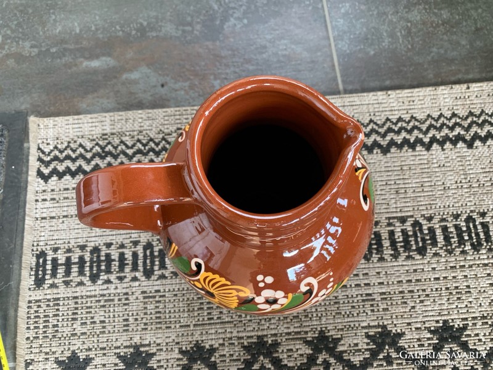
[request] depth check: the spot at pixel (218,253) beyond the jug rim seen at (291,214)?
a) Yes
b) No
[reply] a) Yes
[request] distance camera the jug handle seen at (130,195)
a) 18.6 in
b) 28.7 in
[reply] a) 18.6 in
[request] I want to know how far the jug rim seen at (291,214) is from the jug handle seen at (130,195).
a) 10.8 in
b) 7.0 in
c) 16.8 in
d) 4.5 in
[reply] d) 4.5 in
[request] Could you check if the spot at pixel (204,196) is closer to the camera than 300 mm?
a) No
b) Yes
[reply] a) No
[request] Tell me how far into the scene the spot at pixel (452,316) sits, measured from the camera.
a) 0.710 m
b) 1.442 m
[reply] a) 0.710 m
